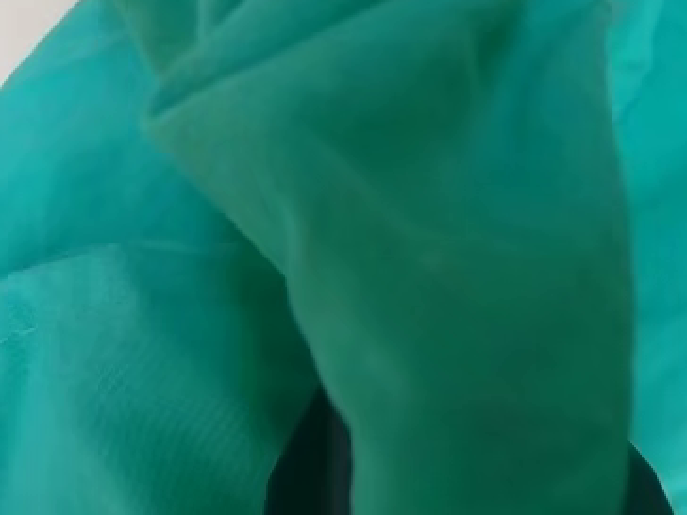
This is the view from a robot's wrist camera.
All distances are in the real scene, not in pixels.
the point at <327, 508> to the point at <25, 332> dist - 5.9 cm
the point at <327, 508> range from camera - 6.6 cm
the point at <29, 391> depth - 10.2 cm
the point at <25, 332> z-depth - 10.5 cm
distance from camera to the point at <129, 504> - 8.6 cm
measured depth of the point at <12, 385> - 10.5 cm
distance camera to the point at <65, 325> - 10.1 cm
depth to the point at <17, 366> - 10.5 cm
